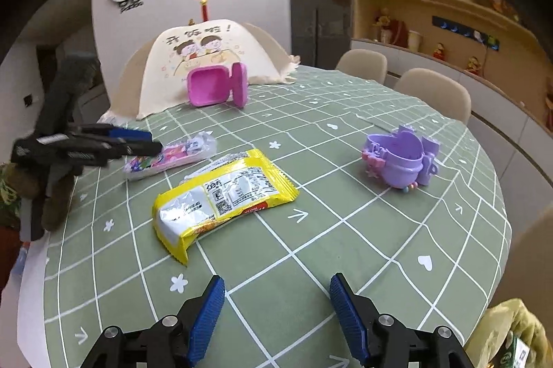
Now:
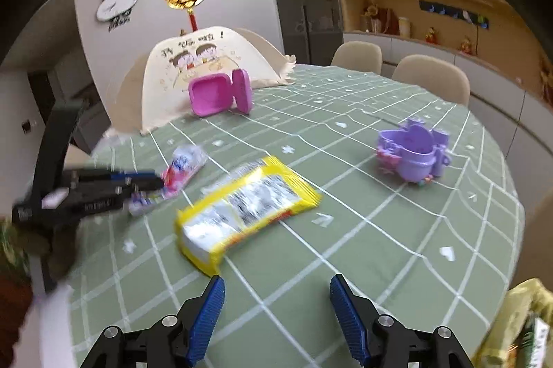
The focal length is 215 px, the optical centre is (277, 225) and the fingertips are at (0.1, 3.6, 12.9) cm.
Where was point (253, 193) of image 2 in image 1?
[231, 182]
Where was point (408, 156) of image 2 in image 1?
[394, 160]
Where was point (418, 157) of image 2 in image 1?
[404, 162]
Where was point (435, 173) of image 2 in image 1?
[421, 181]
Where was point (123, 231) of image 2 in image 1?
[105, 210]
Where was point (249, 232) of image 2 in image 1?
[222, 220]
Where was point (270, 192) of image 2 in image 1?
[248, 183]
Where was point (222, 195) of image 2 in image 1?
[201, 182]
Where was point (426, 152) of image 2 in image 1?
[413, 159]
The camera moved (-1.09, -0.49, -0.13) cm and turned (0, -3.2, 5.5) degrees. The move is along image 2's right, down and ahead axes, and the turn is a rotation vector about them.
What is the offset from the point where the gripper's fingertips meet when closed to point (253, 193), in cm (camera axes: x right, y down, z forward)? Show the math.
In image 1: (231, 182)
Lens distortion: too large to triangulate
Estimated depth ≈ 16.2 cm
Right of the camera = (x - centre x) * depth / focal length = (253 - 277) * 16.2 / 215 = -1.8 cm
Down from the camera = (y - centre y) * depth / focal length = (193 - 225) * 16.2 / 215 = -2.4 cm
Offset = (right, down, depth) - fingertips = (-1.8, -2.4, 16.2) - (0.1, 3.6, 12.9) = (-1.9, -6.0, 3.3) cm
Between the fingers? no
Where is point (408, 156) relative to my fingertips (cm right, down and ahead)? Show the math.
In image 1: (394, 160)
Lens distortion: too large to triangulate
Estimated depth ≈ 15.2 cm
Right of the camera ≈ 11.3 cm
Down from the camera ≈ -6.0 cm
Offset = (right, down, depth) - fingertips = (11.3, -6.0, 15.2) - (0.1, 3.6, 12.9) = (11.2, -9.6, 2.3) cm
Between the fingers? no
